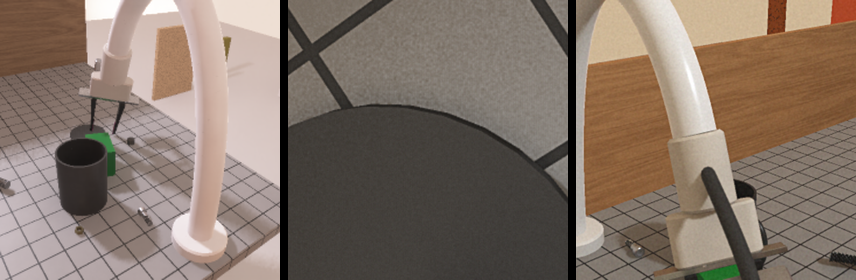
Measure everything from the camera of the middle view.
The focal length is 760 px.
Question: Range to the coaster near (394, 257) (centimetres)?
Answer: 14.6

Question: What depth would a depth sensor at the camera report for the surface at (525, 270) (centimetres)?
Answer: 13.9

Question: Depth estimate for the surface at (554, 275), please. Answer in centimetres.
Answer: 13.8

